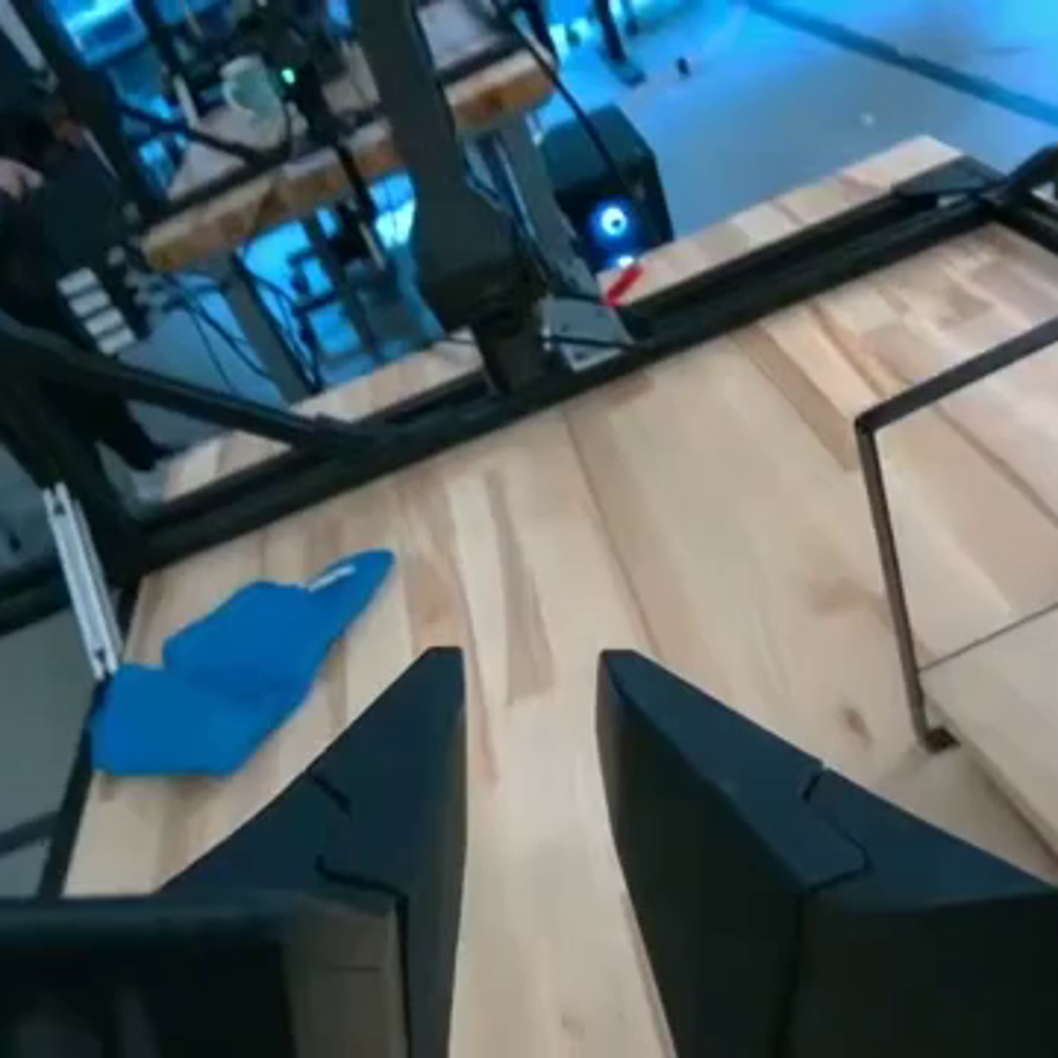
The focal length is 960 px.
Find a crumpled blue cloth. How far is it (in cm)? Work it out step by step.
Location: (233, 674)
Edges: (97, 772), (386, 581)
Size in the image = sqrt((386 - 97)**2 + (772 - 581)**2) = 346 px
Actual size ~ 22.3 cm
Depth = focal length * actual size / size in the image = 960 * 22.3 / 346 = 61.9 cm
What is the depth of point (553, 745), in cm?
50.1
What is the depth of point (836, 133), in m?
2.948
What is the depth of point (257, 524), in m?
0.791
